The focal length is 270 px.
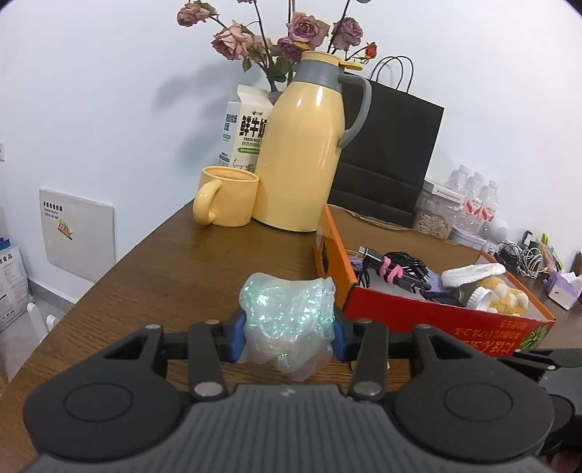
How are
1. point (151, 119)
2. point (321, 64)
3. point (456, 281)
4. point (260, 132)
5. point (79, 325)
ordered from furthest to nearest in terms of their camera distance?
point (151, 119)
point (260, 132)
point (321, 64)
point (456, 281)
point (79, 325)

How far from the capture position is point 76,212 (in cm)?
72.8

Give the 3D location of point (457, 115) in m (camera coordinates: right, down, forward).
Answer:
(0.463, -0.350, 0.582)

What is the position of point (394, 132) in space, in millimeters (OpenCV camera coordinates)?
(229, -239, 523)

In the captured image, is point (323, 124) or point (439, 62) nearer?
point (323, 124)

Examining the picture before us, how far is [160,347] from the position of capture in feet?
0.266

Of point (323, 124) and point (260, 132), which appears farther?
point (260, 132)

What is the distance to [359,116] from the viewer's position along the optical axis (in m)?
0.382

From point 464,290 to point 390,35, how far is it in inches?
24.92

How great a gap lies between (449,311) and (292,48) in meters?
0.462

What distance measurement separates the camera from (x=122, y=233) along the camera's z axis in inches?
29.96

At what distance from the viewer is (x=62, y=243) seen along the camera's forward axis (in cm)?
77.7

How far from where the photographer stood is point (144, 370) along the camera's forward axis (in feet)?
0.199

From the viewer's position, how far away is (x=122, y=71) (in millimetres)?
562

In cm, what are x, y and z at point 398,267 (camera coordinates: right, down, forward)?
(11.4, 2.5, 26.5)

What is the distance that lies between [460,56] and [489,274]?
644 mm

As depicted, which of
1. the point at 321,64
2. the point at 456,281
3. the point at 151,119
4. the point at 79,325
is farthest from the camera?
the point at 151,119

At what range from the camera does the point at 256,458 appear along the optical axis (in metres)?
0.037

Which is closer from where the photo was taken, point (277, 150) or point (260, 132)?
point (277, 150)

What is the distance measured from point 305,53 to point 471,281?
1.405ft

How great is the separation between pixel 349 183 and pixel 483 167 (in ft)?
1.508

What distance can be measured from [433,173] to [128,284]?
0.735 m

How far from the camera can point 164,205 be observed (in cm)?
72.1
